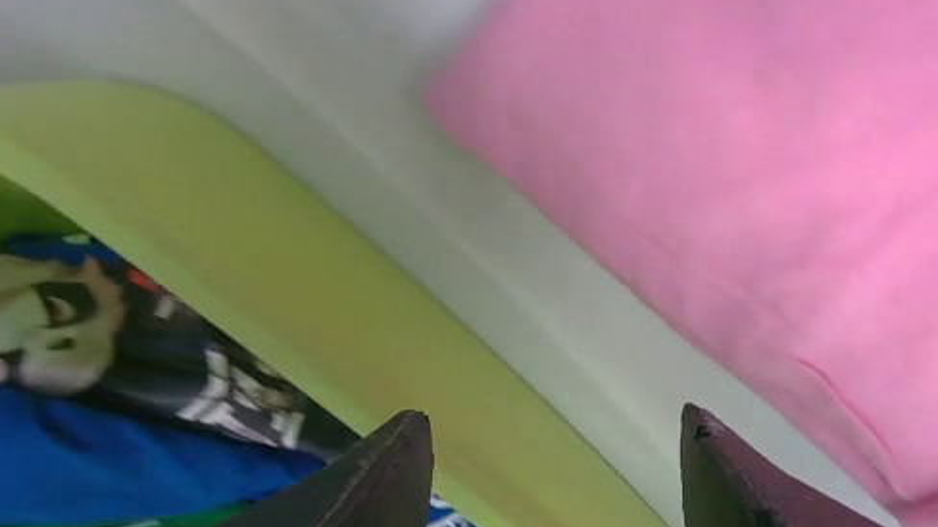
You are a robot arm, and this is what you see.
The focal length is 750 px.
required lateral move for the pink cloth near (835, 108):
Right
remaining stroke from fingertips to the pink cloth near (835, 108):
80 millimeters
